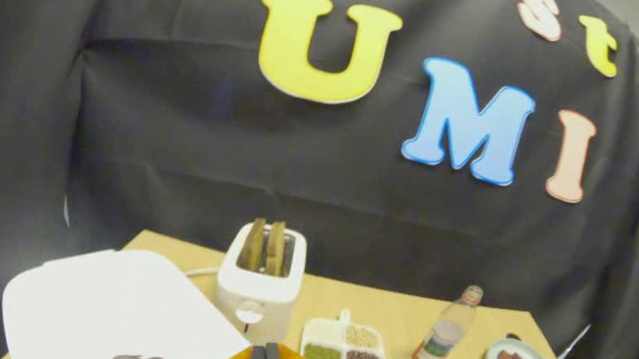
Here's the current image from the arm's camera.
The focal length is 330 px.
[request] The point at [339, 292] or the white toaster near [262, 279], farther from camera?
[reply] Looks like the point at [339, 292].
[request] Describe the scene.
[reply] A light wooden table stands in front of a black cloth backdrop decorated with large colourful letters. On the table are a white appliance with two brown slices sticking out, a divided dish of small foodstuffs, a clear bottle and a plate. A large white object is at the left.
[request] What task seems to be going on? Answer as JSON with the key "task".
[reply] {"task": "preparing food with toast"}
[request] Is the small bottle near [447, 331] more than 80 cm from where the picture was taken? Return a boolean.
[reply] false
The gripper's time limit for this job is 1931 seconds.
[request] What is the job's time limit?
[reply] 1931 seconds
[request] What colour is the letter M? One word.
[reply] Blue
[request] Can you tell how far the point at [469, 292] is from the camera, in centimetres? Round it.
[reply] Approximately 48 cm.
